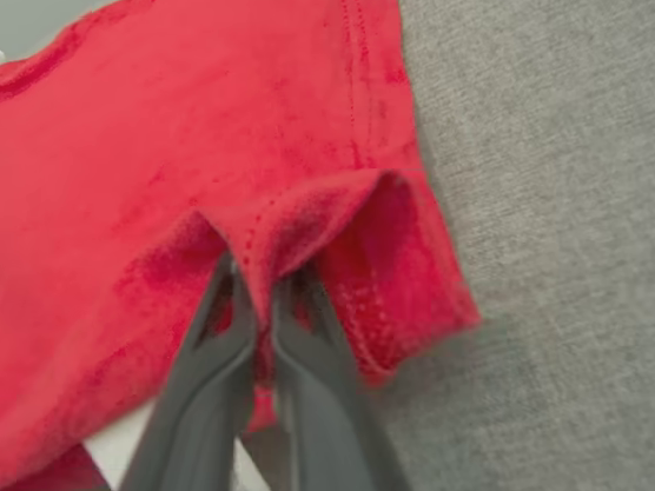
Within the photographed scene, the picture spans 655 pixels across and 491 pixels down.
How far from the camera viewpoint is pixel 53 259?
196 millimetres

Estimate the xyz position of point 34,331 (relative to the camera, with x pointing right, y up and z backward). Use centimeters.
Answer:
(-9.6, -2.9, -18.0)

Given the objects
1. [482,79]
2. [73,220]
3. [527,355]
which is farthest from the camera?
[73,220]

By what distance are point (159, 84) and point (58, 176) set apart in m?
0.057

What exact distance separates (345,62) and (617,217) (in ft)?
0.291

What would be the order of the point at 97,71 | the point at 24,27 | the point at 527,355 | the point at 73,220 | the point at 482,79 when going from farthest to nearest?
1. the point at 24,27
2. the point at 97,71
3. the point at 73,220
4. the point at 482,79
5. the point at 527,355

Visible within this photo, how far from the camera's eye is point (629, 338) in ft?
0.388

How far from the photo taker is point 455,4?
179 millimetres

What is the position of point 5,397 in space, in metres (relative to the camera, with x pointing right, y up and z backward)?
(-0.101, -0.048, -0.172)

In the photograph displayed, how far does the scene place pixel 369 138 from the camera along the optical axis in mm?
158

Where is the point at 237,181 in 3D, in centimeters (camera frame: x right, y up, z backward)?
(-2.7, 1.9, -17.3)

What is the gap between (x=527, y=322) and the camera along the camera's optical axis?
0.417 feet

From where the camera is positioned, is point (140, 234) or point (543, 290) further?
point (140, 234)

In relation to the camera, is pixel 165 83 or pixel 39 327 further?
pixel 165 83

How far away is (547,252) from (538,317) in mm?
15

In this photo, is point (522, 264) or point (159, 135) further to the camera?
point (159, 135)

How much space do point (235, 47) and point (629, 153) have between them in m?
0.140

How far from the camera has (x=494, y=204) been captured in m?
0.142

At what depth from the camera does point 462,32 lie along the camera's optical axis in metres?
0.172

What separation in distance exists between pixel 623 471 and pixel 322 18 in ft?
0.502

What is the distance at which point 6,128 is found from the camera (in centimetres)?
27.5

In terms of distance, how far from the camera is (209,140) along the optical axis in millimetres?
193
